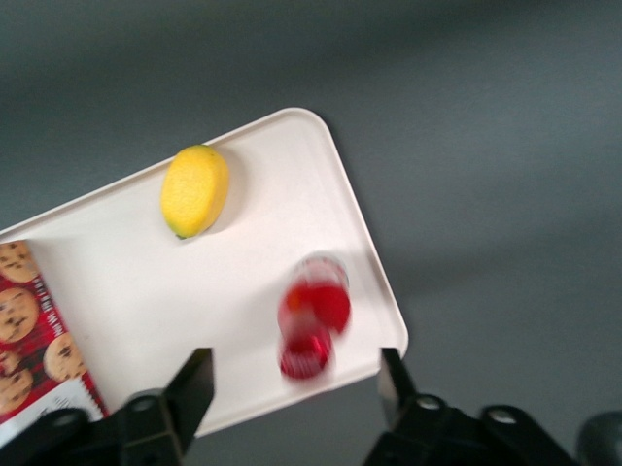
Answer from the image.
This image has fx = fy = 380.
Check which is nearer my gripper tips — the bottle at (311, 329) or the tray at (127, 311). bottle
